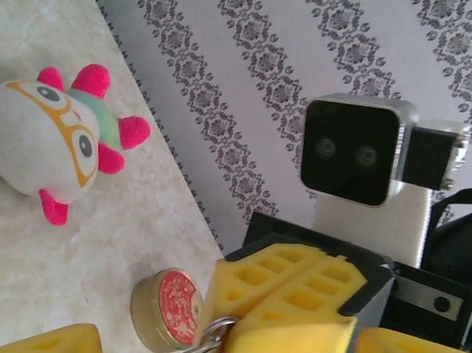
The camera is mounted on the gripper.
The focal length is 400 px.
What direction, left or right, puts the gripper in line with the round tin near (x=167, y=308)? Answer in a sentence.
To center on the round tin near (x=167, y=308), the arm must translate left.
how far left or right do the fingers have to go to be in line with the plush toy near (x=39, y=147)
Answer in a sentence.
The off-center distance of the plush toy near (x=39, y=147) from the gripper centerline is 16.3 centimeters to the left.
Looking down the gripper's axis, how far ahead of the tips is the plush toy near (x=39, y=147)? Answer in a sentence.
The forward offset of the plush toy near (x=39, y=147) from the gripper's fingertips along the tool axis is 25.8 centimeters.
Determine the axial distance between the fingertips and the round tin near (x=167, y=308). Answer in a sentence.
The axial distance from the jaws to the round tin near (x=167, y=308) is 28.7 centimeters.
